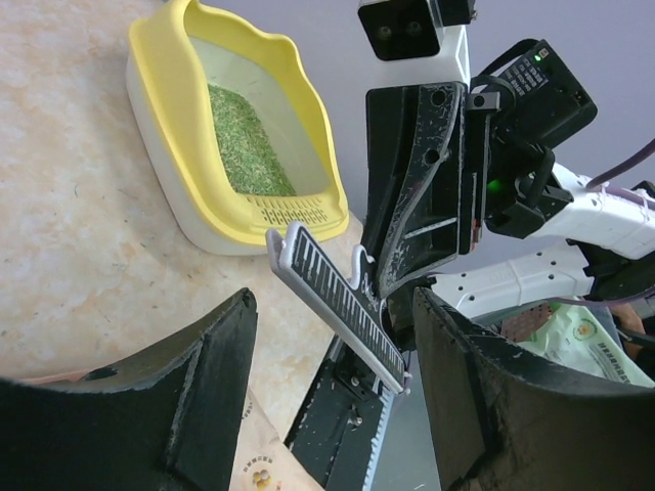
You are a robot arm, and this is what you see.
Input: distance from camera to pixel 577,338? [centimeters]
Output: 77.9 cm.
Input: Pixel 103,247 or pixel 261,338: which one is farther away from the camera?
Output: Pixel 261,338.
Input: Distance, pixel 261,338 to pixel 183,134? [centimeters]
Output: 26.1 cm.
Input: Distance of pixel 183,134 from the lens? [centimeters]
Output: 44.8 cm.
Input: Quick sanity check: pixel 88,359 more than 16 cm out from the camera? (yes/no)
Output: Yes.
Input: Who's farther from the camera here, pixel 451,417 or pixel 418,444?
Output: Pixel 418,444.
